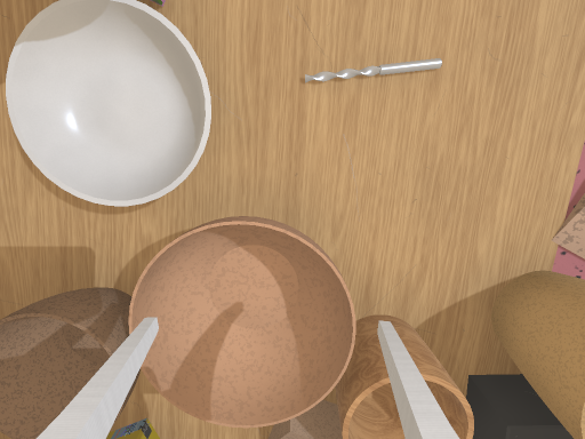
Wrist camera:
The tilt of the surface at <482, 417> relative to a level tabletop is 90 degrees.
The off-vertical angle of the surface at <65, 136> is 46 degrees.
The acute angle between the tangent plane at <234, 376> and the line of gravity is 27 degrees.
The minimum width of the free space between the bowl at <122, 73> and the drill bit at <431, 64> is 5 cm.
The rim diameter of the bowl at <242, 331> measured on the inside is 11 cm.
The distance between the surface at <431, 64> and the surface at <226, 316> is 19 cm.
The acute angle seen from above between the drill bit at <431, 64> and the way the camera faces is 85 degrees.
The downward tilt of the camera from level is 78 degrees.
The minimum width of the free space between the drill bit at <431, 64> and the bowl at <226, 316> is 8 cm.
